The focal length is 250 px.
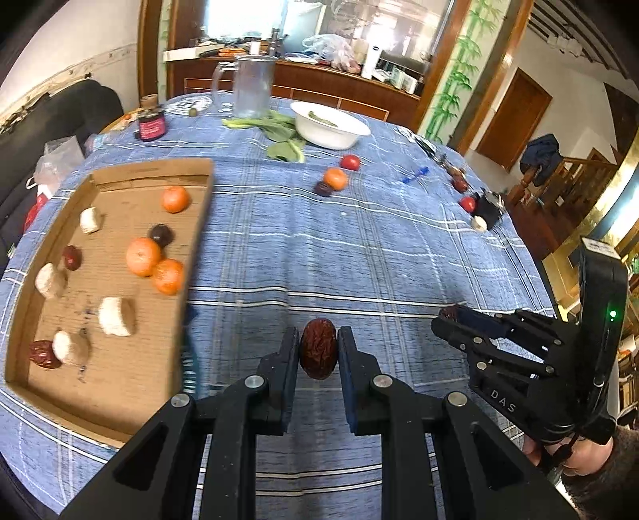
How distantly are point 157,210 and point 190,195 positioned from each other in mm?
48

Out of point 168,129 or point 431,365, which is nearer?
point 431,365

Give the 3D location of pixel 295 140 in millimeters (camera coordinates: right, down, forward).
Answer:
(-42, -233, 401)

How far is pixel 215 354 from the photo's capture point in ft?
0.578

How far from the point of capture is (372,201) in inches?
13.47

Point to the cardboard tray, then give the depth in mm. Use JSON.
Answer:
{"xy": [120, 180], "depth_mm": 242}

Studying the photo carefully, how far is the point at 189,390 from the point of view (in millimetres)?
153

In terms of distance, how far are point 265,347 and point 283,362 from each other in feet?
0.361

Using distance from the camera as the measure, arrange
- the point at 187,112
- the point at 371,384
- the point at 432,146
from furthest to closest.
the point at 432,146 > the point at 187,112 > the point at 371,384

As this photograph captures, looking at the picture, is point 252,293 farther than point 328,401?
Yes

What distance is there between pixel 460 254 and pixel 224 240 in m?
0.319

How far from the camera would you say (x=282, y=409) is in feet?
0.218

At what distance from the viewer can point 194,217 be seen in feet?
0.821

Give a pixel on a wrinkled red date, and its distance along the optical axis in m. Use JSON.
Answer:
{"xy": [318, 349], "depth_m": 0.106}

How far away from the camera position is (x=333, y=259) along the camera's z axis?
0.261 m

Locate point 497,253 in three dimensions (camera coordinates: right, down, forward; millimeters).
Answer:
(319, -29, 354)

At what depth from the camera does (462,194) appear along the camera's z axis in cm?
44.8

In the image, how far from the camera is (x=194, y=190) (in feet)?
0.911

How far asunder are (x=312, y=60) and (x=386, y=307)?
1.030 meters
